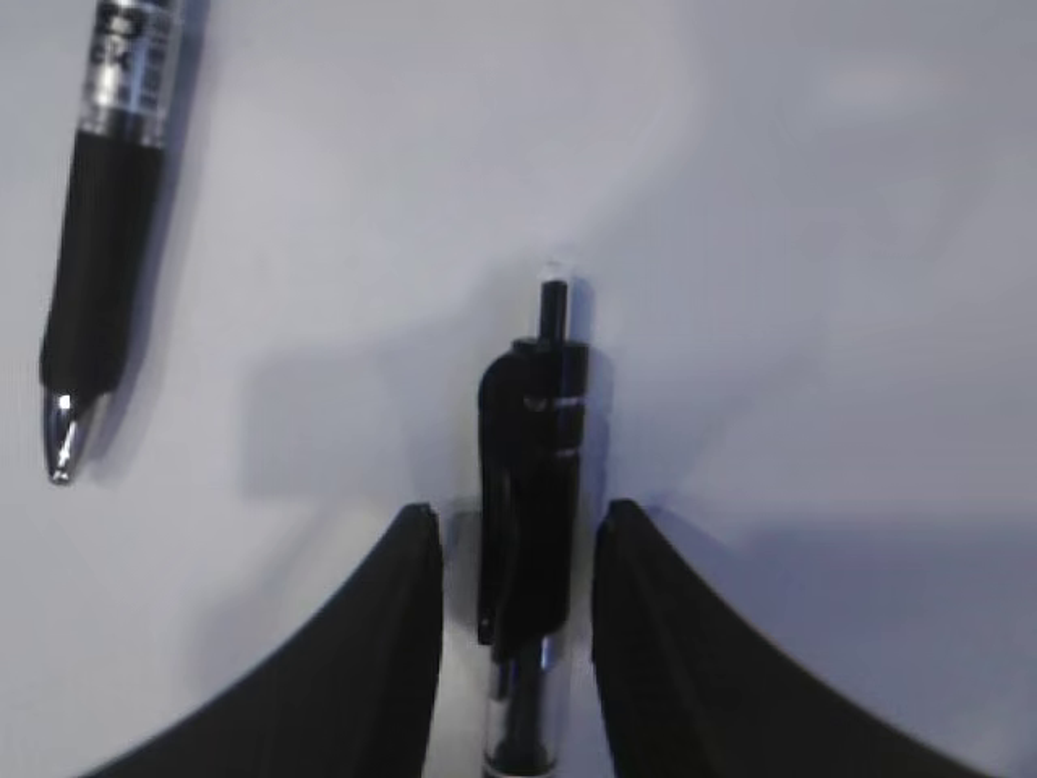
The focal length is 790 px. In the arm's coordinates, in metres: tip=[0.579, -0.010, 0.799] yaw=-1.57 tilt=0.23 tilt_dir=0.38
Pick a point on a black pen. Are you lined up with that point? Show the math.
Black pen: pixel (527, 487)
Spot straight below the gripper: (513, 524)
Error right in the picture ≈ 0.002 m
Error up in the picture ≈ 0.008 m
Picture right, in the arm's axes = (cos(yaw), sin(yaw)) = (cos(-1.57), sin(-1.57)) = (0.001, -1.000)
Picture up, in the arm's axes = (-sin(yaw), cos(yaw)) = (1.000, 0.001)
Move = error right × picture right + error up × picture up = 0.002 × (0.001, -1.000) + 0.008 × (1.000, 0.001) = (0.008, -0.002) m
Goal = tip + move = (0.579, -0.010) + (0.008, -0.002) = (0.587, -0.012) m
Distance to move = √(0.008² + (-0.002)²) = 0.008 m
Lined up (within 0.02 m)? 0.008 < 0.02, so yes
